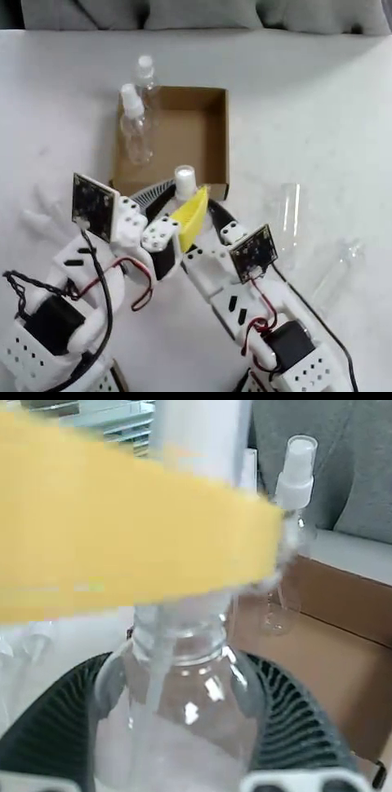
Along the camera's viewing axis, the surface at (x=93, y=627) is 0.332 meters out.
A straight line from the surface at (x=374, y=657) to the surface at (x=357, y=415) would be 0.212 meters long.
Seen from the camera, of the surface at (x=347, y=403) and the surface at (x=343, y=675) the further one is the surface at (x=347, y=403).
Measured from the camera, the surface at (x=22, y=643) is 0.313 meters away.
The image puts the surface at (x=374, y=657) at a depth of 0.321 meters.
